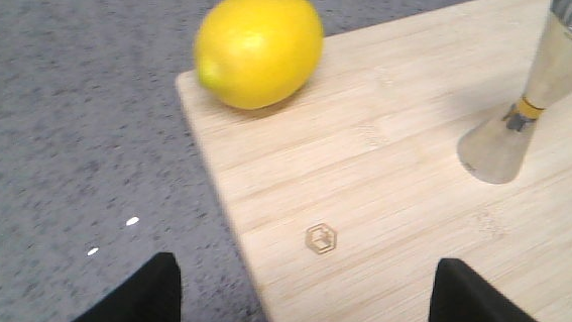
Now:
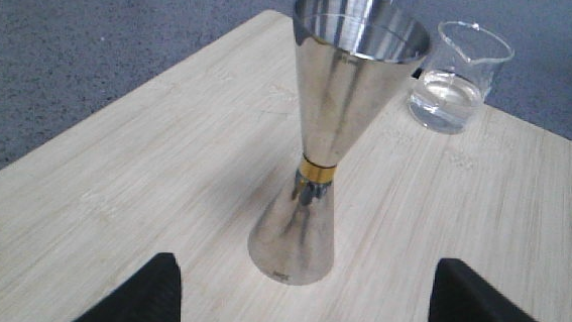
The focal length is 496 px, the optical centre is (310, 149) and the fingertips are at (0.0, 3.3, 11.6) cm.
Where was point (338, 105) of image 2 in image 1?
[553, 66]
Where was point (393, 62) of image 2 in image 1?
out of view
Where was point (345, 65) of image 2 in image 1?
[568, 41]
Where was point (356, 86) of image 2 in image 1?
out of view
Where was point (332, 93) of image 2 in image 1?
[551, 56]
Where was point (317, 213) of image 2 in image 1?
[514, 137]
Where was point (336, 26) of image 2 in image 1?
out of view
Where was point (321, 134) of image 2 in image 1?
[536, 82]
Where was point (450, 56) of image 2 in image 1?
out of view
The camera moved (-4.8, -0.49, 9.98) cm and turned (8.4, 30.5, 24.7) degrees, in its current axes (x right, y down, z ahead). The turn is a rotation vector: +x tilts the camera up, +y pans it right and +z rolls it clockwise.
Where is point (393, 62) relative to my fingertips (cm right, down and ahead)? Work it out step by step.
Same point in image 1: out of view, so can't triangulate
Depth ≈ 14.7 cm
Right of the camera = (x - centre x) * depth / focal length = (393 - 310) * 14.7 / 496 = 2.5 cm
Down from the camera = (y - centre y) * depth / focal length = (62 - 149) * 14.7 / 496 = -2.6 cm
From the fingertips = (right, down, depth) - fingertips = (2.5, -2.6, 14.7) - (0.0, 3.3, 11.6) = (2.5, -5.9, 3.1) cm
Is that point where the fingertips would close? no
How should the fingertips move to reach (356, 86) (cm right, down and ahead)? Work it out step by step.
Same point in image 1: out of view, so can't triangulate
Depth ≈ 15.5 cm
Right of the camera = (x - centre x) * depth / focal length = (356 - 310) * 15.5 / 496 = 1.4 cm
Down from the camera = (y - centre y) * depth / focal length = (86 - 149) * 15.5 / 496 = -2.0 cm
From the fingertips = (right, down, depth) - fingertips = (1.4, -2.0, 15.5) - (0.0, 3.3, 11.6) = (1.4, -5.3, 3.9) cm
Is that point where the fingertips would close? no
